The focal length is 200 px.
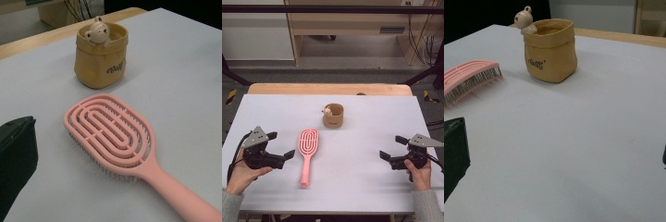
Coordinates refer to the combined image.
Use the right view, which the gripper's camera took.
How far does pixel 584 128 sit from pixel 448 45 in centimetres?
51.5

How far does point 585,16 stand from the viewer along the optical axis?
5.211 ft

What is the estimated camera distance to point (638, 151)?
19.3cm

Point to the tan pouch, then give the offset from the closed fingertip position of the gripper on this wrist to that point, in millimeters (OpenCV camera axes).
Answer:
(550, 51), offset (-10, -89, 166)

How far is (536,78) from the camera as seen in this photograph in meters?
0.331

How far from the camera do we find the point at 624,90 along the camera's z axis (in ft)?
0.896

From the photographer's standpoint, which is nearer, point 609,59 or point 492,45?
point 609,59

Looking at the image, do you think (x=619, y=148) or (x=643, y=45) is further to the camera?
(x=643, y=45)

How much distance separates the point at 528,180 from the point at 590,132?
83mm

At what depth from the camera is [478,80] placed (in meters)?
0.325

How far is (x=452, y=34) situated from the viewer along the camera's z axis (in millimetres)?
1275

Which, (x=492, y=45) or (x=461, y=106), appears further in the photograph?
(x=492, y=45)

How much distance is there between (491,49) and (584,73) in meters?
0.271

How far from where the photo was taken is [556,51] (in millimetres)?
281

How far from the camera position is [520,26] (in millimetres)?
283

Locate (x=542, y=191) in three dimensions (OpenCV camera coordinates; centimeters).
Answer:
(-1.1, 7.0, 17.5)

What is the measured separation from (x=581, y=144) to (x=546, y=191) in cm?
6.0

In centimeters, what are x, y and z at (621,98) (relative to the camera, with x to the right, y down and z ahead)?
(8.4, -1.6, 26.0)
